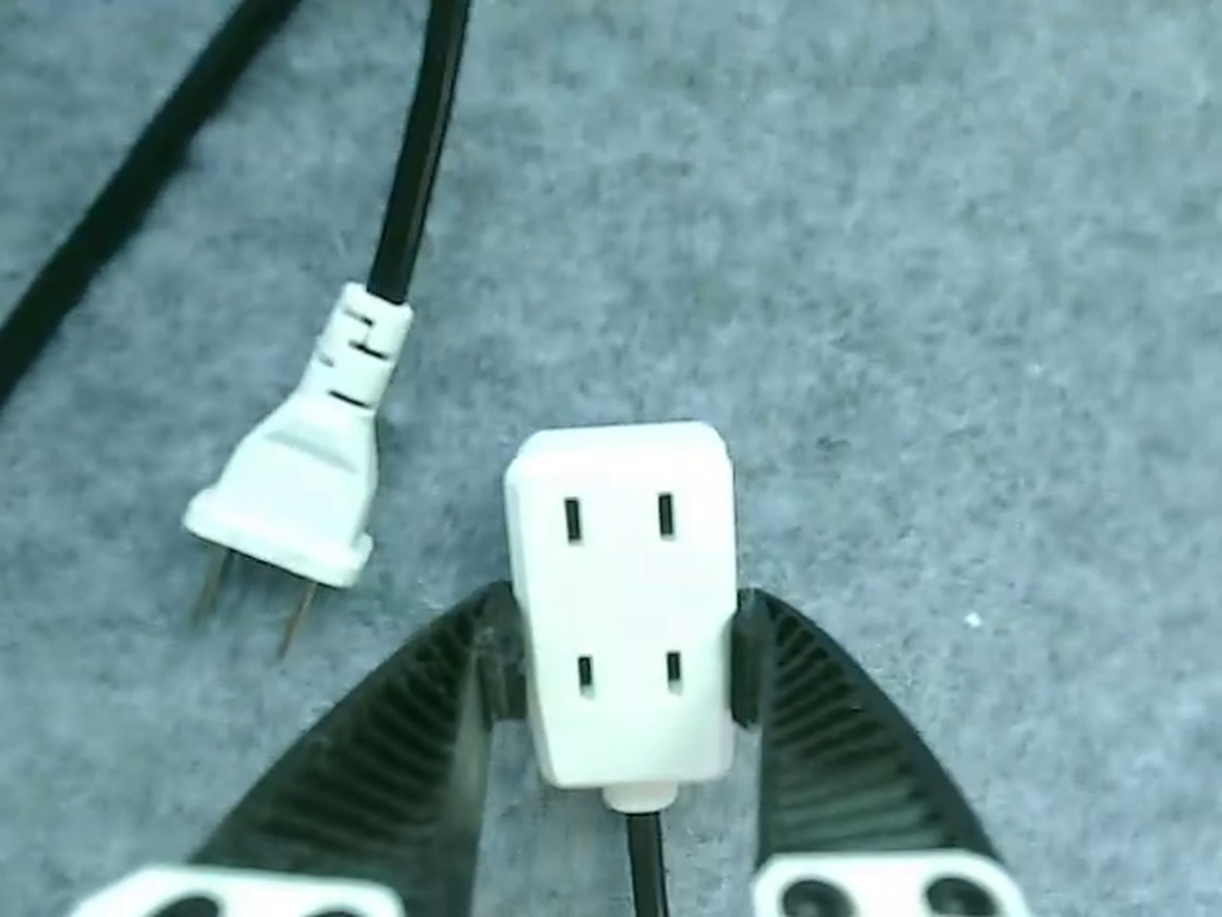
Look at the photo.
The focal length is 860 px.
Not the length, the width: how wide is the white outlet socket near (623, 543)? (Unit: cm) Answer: 2.8 cm
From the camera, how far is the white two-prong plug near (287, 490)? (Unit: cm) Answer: 11.3 cm
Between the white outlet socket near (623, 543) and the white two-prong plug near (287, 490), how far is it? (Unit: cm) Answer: 4.5 cm
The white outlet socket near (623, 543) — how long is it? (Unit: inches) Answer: 1.9 in
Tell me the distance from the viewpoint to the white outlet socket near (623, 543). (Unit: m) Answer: 0.110 m
